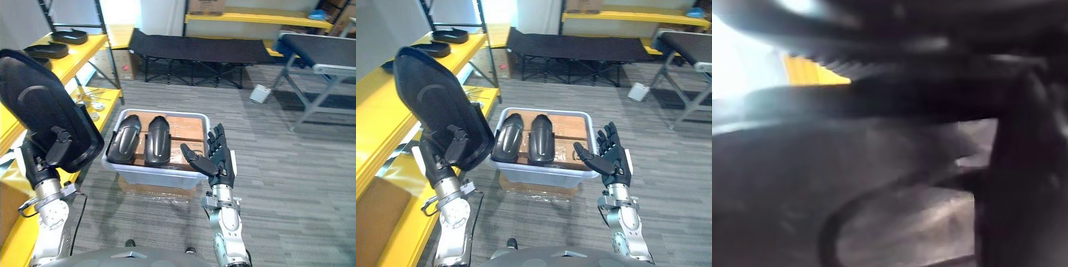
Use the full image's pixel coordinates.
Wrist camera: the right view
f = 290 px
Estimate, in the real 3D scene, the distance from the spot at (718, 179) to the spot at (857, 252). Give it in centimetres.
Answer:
~4 centimetres
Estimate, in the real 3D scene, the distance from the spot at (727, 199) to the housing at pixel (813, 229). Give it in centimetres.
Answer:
~2 centimetres
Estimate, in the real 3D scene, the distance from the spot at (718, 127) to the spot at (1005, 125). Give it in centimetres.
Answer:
~6 centimetres
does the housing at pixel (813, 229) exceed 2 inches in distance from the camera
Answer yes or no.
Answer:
yes
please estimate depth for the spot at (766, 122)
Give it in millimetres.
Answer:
~68 millimetres
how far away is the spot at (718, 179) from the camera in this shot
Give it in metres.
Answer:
~0.07 metres
